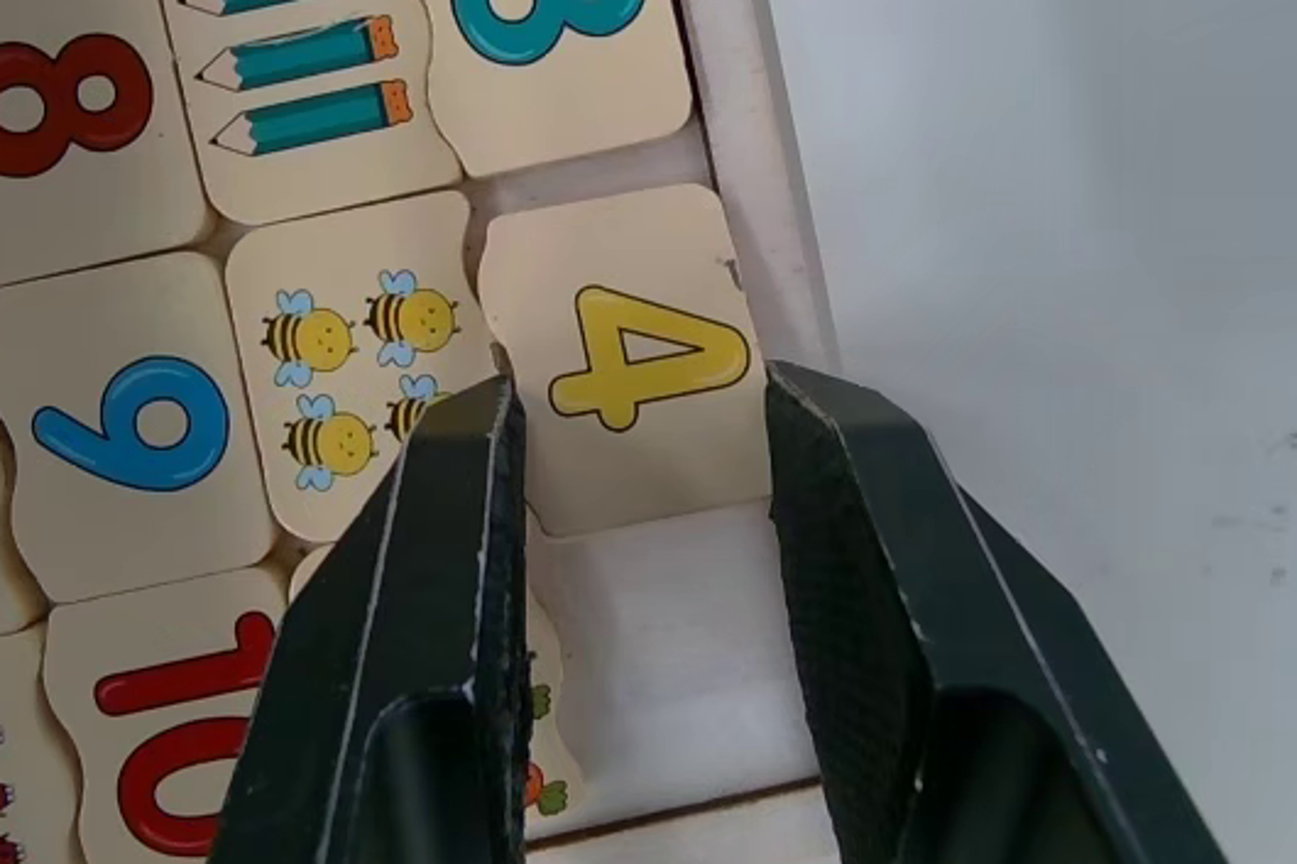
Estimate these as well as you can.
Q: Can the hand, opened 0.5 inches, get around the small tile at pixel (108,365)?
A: Nope.
